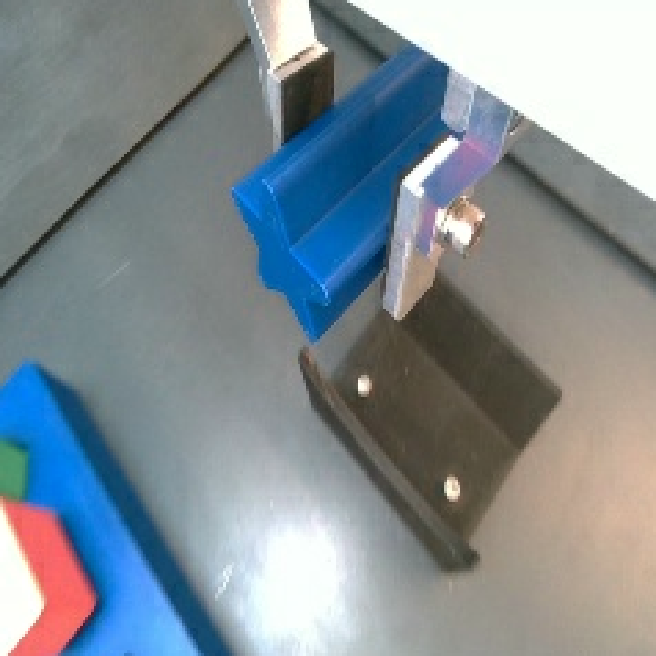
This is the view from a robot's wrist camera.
Straight-line distance, the star at (x=332, y=194) to the spot at pixel (x=624, y=315) (mm)? Answer in a sentence. Not visible? Then just say None.
A straight line from the star at (x=332, y=194) to the spot at pixel (x=624, y=315) would be 279 millimetres long.

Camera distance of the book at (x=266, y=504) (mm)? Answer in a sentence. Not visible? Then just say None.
None

fixture visible?
yes

